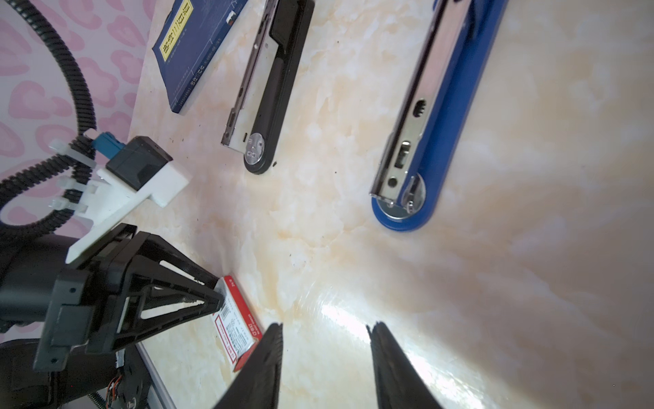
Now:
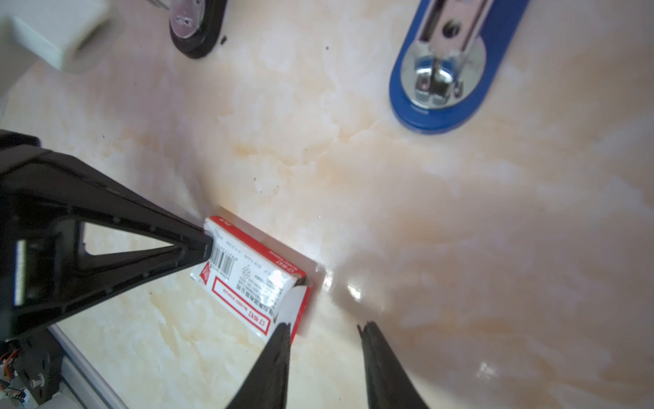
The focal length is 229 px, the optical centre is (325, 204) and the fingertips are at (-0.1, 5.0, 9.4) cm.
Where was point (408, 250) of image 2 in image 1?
[393, 315]
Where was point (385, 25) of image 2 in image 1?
[370, 160]
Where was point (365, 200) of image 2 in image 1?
[362, 275]
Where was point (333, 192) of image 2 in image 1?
[341, 268]
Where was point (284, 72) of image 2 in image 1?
[310, 186]
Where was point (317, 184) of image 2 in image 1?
[330, 262]
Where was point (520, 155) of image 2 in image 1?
[462, 250]
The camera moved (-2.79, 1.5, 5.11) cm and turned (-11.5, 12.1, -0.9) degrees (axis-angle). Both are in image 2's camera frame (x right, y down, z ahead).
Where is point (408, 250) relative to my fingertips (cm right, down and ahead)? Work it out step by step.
Same point in image 1: (393, 315)
Lens distortion: small
With the camera's turn undone = (393, 315) rotated by (11.5, -12.1, 0.9) degrees = (339, 260)
Parallax in x = 339 − 408 = -69 px
Pixels from centre = 339 − 325 = 14 px
Depth = (focal length × move right − pixels from centre × move ahead) / parallax = (229 × (-2.79) − 14 × 5.11) / (-69) = (-638.91 − 71.54) / (-69) = -710.45 / (-69) = 10.3 cm
Right of the camera ≈ 3.7 cm
Down from the camera ≈ 1.9 cm
From the fingertips = (right, down, depth) − fingertips = (3.7, 1.9, 10.3) − (-0.1, 5.0, 9.4) = (3.8, -3.1, 0.9) cm
Between the fingers? no
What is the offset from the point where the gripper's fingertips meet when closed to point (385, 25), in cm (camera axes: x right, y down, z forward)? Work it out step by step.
Same point in image 1: (370, 160)
Lens distortion: small
With the camera's turn undone = (370, 160) rotated by (11.5, -12.1, 0.9) degrees = (323, 111)
Parallax in y = 111 − 25 = 86 px
Pixels from centre = 111 − 204 = -93 px
Depth = (focal length × move down − pixels from centre × move ahead) / parallax = (229 × 1.5 − (-93) × 5.11) / 86 = (343.5 − (-475.23)) / 86 = 818.73 / 86 = 9.5 cm
Right of the camera ≈ 2.5 cm
Down from the camera ≈ -7.0 cm
From the fingertips = (right, down, depth) − fingertips = (2.5, -7.0, 9.5) − (-0.1, 5.0, 9.4) = (2.6, -12.0, 0.1) cm
Between the fingers? no
